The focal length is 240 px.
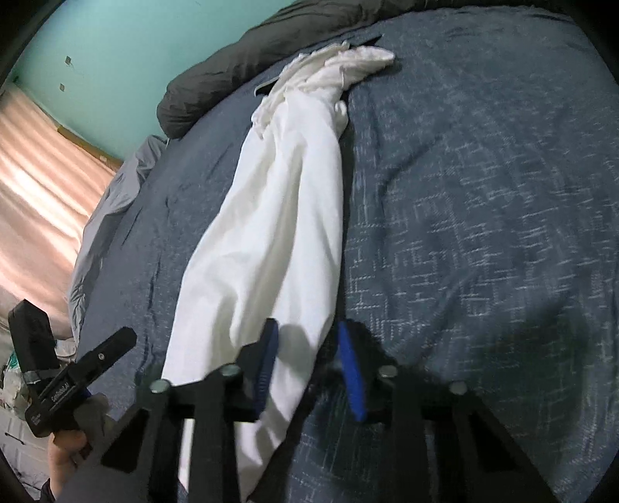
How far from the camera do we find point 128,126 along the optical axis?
1.035 meters

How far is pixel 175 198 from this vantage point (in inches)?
17.35

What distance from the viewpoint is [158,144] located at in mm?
1075

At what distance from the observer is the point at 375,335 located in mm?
108

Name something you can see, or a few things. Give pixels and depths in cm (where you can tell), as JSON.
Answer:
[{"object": "white garment", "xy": [279, 213], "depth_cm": 15.1}, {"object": "pink curtain", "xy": [39, 174]}]

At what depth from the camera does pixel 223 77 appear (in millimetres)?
649

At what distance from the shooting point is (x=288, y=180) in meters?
0.160

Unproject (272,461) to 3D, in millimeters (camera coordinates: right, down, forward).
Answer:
(-21, 115, 102)

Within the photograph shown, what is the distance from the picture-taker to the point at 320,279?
0.420ft

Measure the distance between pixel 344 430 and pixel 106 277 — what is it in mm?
913

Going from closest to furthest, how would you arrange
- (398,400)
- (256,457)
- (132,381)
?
1. (398,400)
2. (256,457)
3. (132,381)

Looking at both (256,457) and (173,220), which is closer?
(256,457)

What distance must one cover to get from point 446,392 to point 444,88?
261 millimetres

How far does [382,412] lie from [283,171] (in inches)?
6.23

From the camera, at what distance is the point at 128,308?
36.4cm

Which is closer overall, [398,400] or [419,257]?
[398,400]

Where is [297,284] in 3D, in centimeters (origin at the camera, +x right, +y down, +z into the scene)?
(-0.6, 1.1, 13.4)

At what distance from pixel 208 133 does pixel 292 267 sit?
626 millimetres
